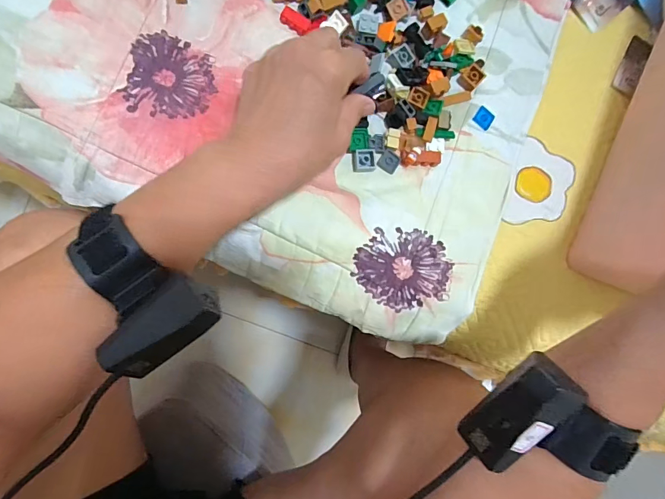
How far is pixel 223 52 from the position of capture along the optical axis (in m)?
0.311

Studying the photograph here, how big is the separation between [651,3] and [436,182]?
0.889 feet

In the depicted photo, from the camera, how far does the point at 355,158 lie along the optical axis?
0.324m

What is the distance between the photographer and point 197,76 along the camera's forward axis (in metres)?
0.308

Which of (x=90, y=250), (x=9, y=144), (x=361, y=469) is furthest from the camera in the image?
(x=361, y=469)

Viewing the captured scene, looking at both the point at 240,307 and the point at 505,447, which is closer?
the point at 505,447

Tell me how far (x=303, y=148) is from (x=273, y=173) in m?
0.024

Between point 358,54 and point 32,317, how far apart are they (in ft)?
0.833

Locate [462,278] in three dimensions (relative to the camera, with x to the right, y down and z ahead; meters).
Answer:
(0.108, 0.025, 0.341)

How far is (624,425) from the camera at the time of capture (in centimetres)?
23.1

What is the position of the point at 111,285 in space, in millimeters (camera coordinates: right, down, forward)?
(-127, 21, 220)

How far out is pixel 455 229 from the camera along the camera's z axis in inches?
13.57

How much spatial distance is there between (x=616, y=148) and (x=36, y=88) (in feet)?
1.579

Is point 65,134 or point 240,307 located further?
point 240,307

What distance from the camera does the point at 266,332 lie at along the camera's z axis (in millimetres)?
773

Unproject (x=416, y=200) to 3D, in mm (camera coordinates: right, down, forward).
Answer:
(70, -41, 340)

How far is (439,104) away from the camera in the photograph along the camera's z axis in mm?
339

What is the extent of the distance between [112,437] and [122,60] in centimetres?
33.1

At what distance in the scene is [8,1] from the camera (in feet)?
0.925

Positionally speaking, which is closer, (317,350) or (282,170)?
(282,170)

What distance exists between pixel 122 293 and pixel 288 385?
0.594 metres

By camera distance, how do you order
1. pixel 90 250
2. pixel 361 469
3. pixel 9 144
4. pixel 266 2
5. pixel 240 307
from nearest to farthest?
pixel 90 250, pixel 9 144, pixel 266 2, pixel 361 469, pixel 240 307

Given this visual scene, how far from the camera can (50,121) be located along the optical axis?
11.08 inches
